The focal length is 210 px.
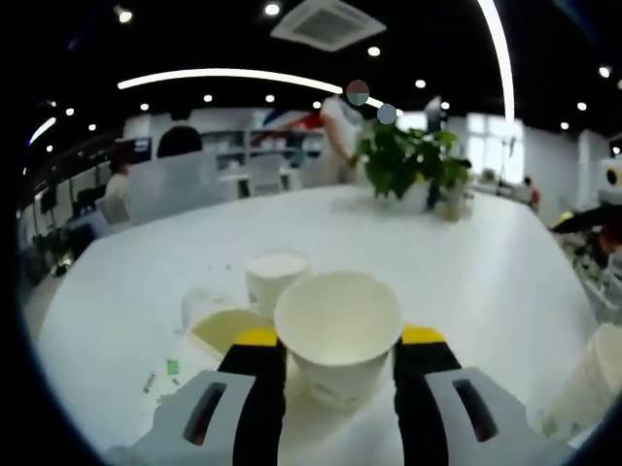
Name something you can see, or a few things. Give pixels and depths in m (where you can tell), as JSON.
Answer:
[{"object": "white paper cup", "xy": [338, 325]}, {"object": "pale yellowish cup", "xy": [228, 326], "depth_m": 0.114}, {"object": "potted plant", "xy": [408, 165], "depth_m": 0.533}]

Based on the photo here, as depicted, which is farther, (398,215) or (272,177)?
(272,177)

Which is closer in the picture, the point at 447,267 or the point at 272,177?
the point at 447,267

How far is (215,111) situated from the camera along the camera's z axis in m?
3.606

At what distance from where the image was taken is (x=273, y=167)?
267.4cm

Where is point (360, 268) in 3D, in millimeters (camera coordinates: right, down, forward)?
(43, 46, 314)

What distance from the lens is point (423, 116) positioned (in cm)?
451.6

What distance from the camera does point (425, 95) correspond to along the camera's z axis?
4.022 meters

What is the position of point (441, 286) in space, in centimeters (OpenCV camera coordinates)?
(15.5, 6.8, 25.8)

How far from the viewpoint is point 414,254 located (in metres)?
0.357

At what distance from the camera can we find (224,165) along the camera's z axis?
4.106 meters

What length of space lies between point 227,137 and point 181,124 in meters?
3.013

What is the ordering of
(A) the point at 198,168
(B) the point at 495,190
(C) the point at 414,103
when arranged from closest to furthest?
(A) the point at 198,168, (B) the point at 495,190, (C) the point at 414,103

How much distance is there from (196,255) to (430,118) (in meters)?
2.279

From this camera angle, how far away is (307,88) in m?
4.814

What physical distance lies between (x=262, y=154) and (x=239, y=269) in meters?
5.170

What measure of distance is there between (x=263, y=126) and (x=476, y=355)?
562.7 centimetres

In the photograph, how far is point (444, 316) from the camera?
205 millimetres
